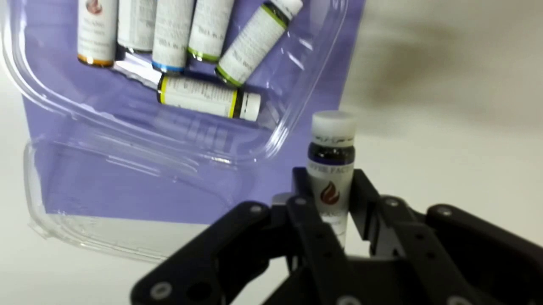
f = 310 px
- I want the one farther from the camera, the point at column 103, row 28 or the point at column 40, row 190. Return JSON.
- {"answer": "point at column 40, row 190"}
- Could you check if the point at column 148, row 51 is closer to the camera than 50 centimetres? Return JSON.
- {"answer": true}
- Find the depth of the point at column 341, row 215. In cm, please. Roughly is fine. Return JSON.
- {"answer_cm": 16}
